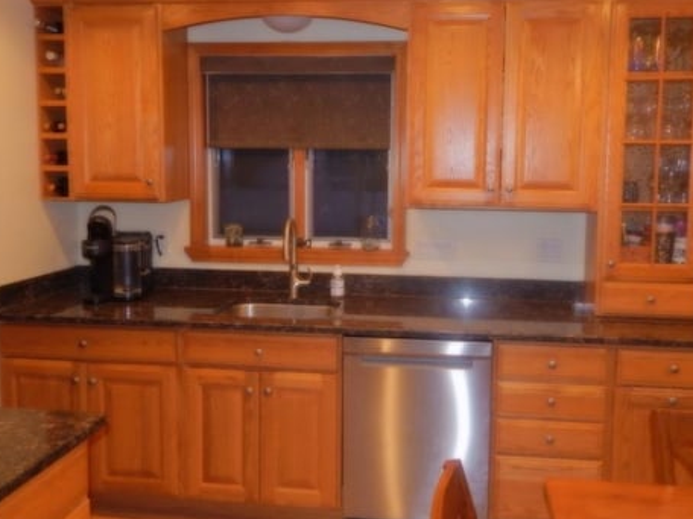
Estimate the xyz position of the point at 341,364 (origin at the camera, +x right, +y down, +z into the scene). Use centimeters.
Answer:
(-2, 42, 271)

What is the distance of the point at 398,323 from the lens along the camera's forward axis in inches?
107

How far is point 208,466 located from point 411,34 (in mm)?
1981

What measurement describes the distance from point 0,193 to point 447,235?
1.96 m

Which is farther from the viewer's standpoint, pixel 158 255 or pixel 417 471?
pixel 158 255

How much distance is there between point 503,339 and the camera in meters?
2.59

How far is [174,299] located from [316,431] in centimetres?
95

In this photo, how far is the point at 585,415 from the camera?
102 inches

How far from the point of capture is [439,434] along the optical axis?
2667 mm

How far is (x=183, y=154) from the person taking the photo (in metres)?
3.27

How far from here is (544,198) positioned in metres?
2.77

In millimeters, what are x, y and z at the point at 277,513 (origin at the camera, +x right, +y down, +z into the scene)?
(-283, 1055, 2895)

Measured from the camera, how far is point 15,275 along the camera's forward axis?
10.1 ft

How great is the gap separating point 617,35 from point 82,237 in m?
2.70

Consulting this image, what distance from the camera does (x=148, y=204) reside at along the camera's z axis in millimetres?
3438

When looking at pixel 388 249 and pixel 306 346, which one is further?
pixel 388 249

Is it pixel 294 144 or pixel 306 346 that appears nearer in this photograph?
pixel 306 346

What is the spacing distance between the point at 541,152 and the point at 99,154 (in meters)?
1.92

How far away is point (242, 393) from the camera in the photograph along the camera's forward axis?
2.81 meters

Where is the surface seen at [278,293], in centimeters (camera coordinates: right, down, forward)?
(-33, 16, 334)

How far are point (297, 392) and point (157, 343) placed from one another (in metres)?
0.61
